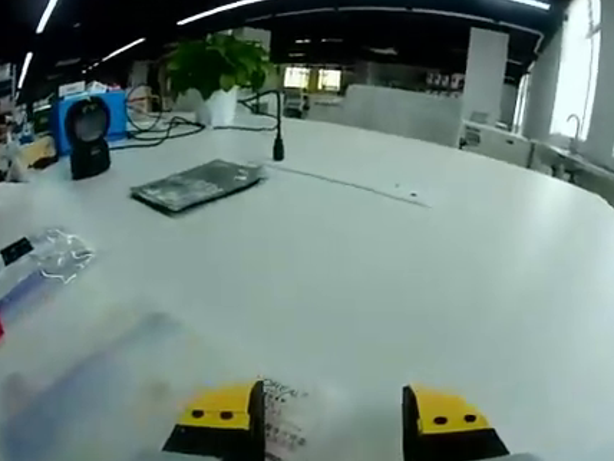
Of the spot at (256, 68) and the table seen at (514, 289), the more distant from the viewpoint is the spot at (256, 68).
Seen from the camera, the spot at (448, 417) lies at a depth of 71 mm.
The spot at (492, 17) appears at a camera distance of 3047 mm.
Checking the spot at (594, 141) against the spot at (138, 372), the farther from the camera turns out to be the spot at (594, 141).
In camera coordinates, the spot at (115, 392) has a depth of 108 mm.
